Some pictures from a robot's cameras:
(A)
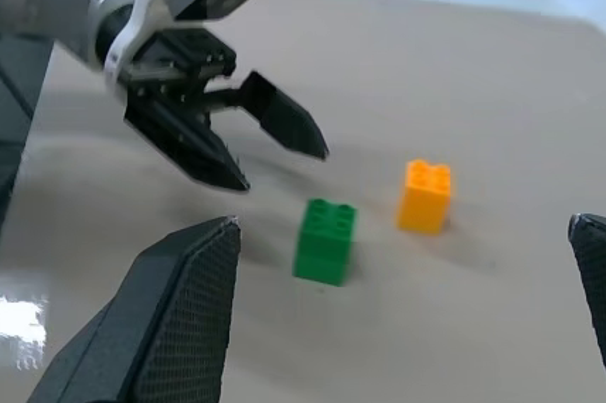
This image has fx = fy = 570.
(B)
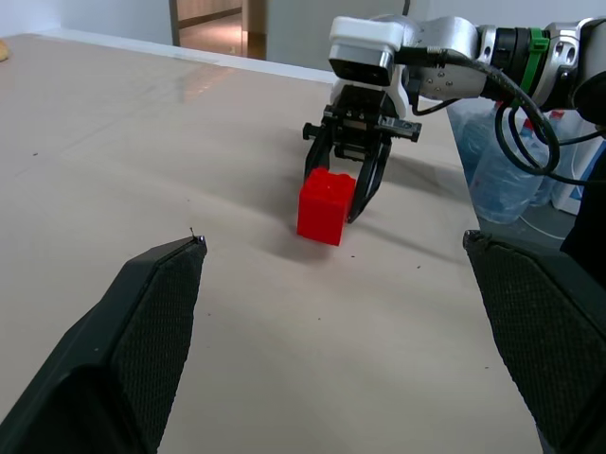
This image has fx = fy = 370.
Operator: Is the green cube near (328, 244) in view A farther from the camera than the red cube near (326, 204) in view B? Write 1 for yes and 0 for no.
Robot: 1
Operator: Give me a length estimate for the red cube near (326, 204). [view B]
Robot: 5.0 centimetres
